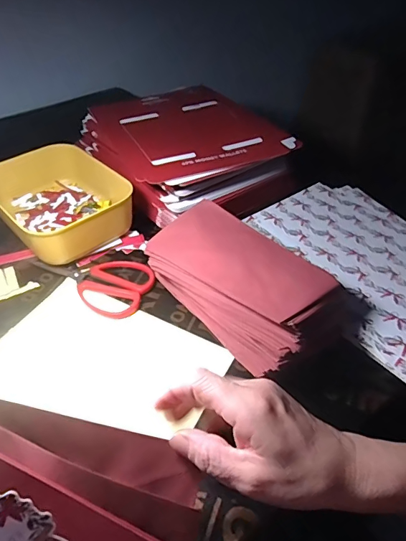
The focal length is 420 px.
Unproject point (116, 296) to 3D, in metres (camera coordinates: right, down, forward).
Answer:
(-0.095, 0.029, 0.464)

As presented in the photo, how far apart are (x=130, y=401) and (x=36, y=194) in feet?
1.133

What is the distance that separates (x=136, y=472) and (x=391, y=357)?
0.250 m

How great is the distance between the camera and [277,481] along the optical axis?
9.85 inches

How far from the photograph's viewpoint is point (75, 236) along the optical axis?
1.594 ft

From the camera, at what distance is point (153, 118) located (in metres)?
0.626

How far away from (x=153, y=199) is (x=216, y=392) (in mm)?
322

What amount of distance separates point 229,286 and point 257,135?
0.942 feet

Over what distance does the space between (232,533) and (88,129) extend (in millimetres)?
571

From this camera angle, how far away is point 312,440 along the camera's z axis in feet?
0.855

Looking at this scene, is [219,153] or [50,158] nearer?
[219,153]

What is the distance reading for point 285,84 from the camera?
1014 mm

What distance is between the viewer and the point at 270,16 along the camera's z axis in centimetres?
82.8

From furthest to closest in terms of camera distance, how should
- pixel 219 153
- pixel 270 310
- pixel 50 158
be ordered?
pixel 50 158, pixel 219 153, pixel 270 310

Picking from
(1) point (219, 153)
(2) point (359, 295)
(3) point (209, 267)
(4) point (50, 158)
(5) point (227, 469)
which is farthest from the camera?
(4) point (50, 158)

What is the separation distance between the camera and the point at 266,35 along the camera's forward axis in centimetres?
88.5

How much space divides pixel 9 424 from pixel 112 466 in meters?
0.067

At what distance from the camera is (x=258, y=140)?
22.32 inches

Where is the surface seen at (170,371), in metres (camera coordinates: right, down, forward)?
(-0.032, 0.100, 0.416)

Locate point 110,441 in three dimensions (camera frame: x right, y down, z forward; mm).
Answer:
(-58, 107, 264)

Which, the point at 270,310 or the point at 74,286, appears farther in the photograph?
the point at 74,286

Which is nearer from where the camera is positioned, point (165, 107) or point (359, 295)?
point (359, 295)

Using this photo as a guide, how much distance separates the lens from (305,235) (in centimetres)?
51.6
